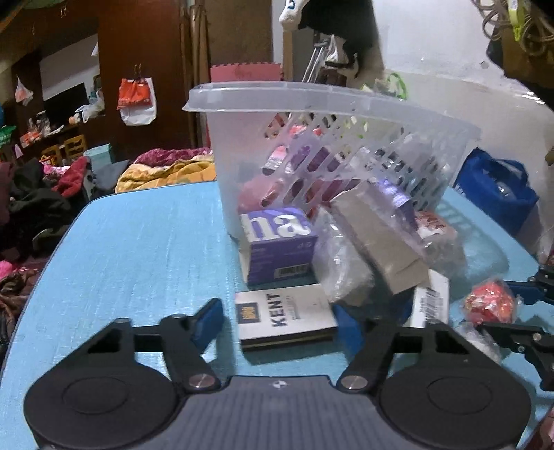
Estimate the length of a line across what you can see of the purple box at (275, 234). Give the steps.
Real size ~ 5.1 cm
Edges: (271, 209), (283, 279)
Size in pixels = sqrt((283 - 271)**2 + (279 - 209)**2) = 71 px
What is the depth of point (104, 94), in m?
1.617
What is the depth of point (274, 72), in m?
2.249
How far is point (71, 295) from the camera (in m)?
0.159
